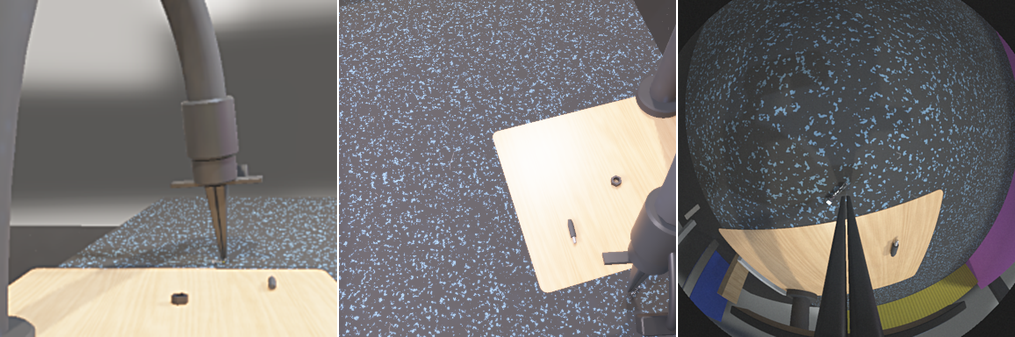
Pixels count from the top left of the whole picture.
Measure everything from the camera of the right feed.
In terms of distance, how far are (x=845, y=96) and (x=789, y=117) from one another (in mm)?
49

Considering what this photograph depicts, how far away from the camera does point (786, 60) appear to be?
0.240ft

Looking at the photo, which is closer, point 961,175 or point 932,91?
point 932,91

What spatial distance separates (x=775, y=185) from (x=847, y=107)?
0.097m

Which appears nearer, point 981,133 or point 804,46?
point 804,46

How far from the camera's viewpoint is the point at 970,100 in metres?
0.093

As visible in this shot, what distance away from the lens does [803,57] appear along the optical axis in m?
0.074

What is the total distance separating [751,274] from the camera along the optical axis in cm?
128.3

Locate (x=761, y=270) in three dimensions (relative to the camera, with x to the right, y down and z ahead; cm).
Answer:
(-19.1, 23.0, 17.0)

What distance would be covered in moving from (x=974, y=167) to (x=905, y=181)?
14.4cm

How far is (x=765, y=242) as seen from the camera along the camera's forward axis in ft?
0.442

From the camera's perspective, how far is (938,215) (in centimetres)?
14.6

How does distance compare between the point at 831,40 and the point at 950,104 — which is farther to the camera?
the point at 950,104

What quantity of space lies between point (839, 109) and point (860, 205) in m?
0.091

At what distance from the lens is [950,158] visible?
11.7 centimetres

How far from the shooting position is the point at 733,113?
8.1cm

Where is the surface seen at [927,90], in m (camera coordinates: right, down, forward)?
(0.080, -0.078, 0.090)
